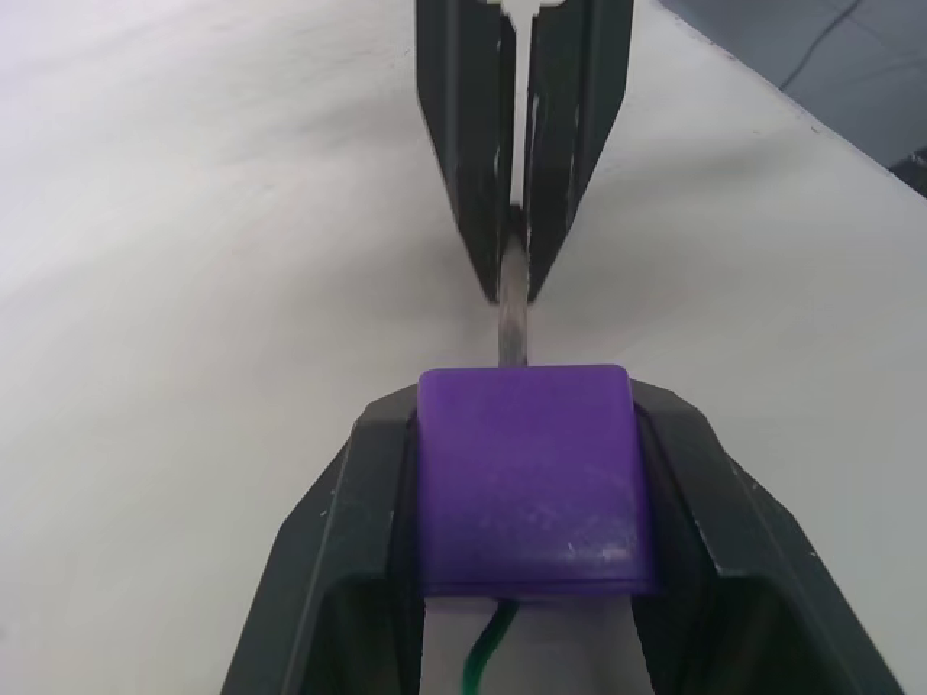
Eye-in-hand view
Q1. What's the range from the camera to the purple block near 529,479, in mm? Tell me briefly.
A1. The purple block near 529,479 appears at a camera distance of 71 millimeters.

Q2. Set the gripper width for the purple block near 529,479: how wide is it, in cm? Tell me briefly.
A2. The true width of the purple block near 529,479 is 2.8 centimeters.

